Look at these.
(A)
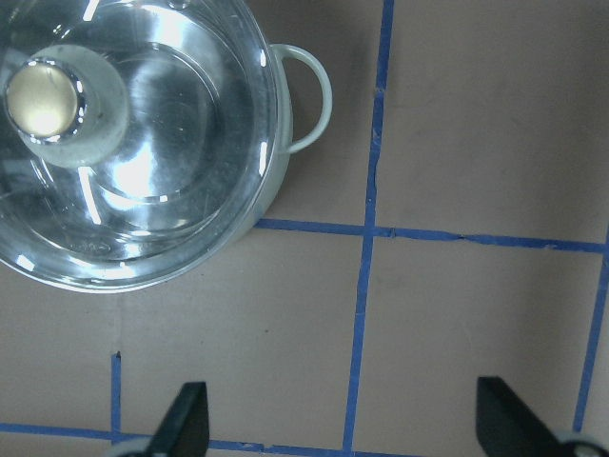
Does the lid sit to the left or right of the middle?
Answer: left
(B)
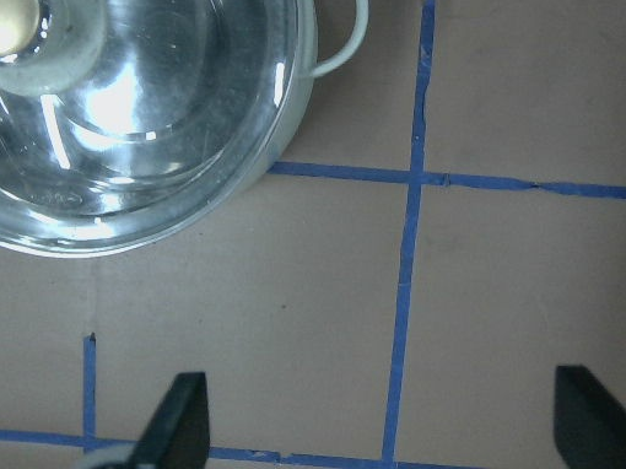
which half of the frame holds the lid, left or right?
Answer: left
